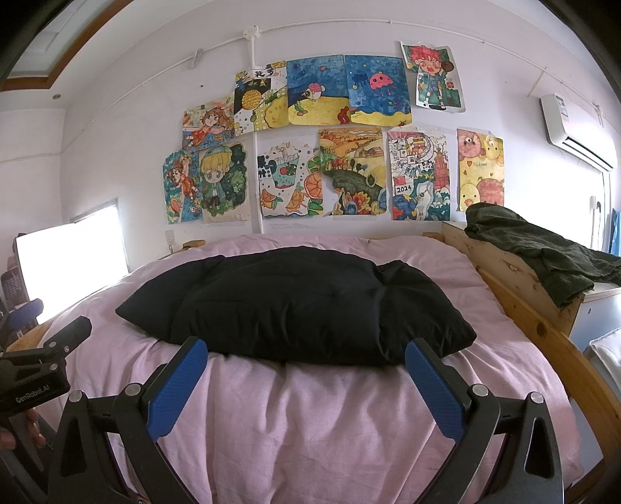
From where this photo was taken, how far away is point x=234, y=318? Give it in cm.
Around 27.4 cm.
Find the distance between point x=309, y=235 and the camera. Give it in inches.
Around 37.4 in.
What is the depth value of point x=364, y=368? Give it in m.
Around 0.268 m.
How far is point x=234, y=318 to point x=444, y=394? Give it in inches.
Around 9.9 in.
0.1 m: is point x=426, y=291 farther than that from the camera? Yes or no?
Yes.
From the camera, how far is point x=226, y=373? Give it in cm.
Around 25.9 cm.
